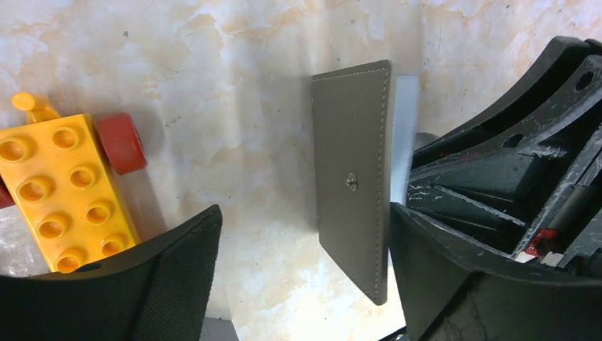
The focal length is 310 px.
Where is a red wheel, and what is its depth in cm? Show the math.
Position in the image: (120, 140)
Endpoints: (111, 115), (132, 171)
Span in pixels = √((132 - 111)² + (171 - 115)²) = 60 px
Actual span ≈ 2.5 cm
Distance from the camera = focal length · actual span / span in pixels = 310 · 2.5 / 60 = 12.9 cm
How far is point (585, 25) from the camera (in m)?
0.311
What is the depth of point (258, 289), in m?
0.199
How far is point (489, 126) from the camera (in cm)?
16.9
